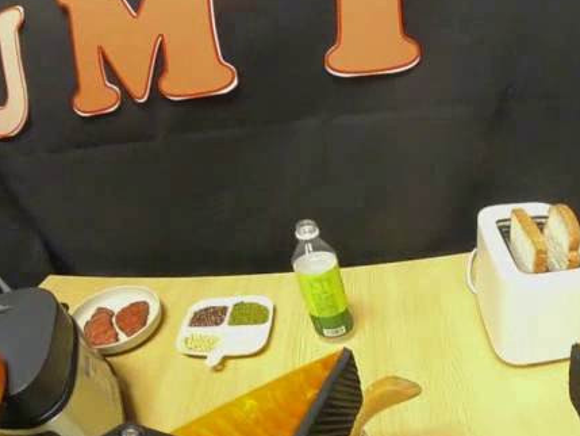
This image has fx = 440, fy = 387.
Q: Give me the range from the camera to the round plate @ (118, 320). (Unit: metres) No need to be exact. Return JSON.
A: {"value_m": 0.77}
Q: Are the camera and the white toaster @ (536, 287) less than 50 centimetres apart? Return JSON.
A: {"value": true}
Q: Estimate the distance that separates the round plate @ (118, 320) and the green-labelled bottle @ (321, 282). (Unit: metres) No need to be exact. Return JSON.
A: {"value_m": 0.46}
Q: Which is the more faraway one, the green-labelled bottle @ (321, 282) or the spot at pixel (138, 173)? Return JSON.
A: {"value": "spot at pixel (138, 173)"}
